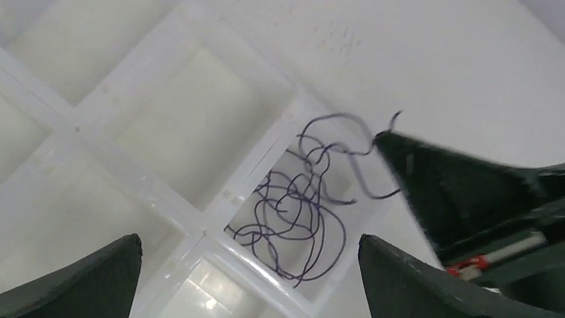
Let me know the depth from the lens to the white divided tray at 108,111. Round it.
about 0.29 m
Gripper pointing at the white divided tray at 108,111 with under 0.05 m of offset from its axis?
no
